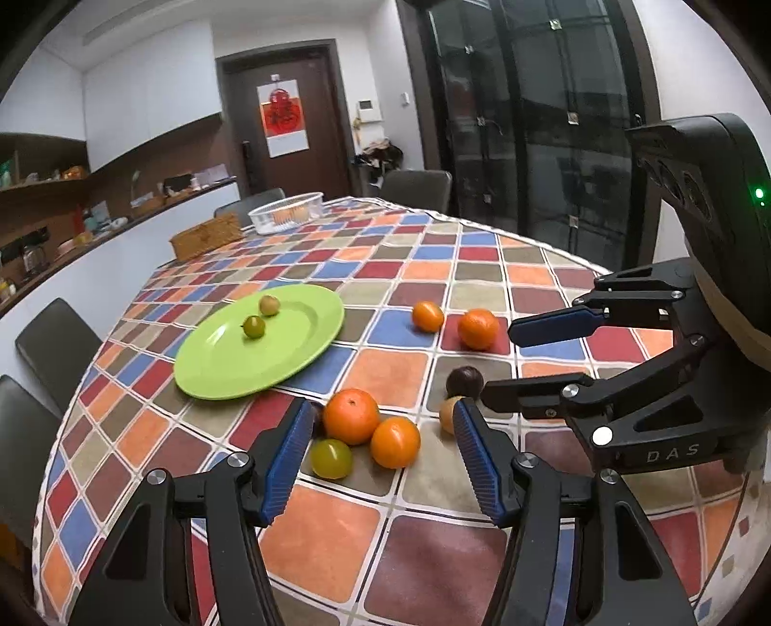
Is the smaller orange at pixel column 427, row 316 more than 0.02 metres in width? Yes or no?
yes
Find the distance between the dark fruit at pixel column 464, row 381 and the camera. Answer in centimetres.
I'd estimate 21.6 centimetres.
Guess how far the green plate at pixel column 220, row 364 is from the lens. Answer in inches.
Looks like 12.0 inches.
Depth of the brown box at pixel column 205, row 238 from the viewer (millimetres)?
Maybe 838 millimetres.
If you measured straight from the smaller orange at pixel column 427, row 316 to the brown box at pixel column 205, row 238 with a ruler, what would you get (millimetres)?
My estimate is 888 millimetres.
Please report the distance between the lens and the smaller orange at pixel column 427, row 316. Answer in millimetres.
Roughly 295 millimetres.
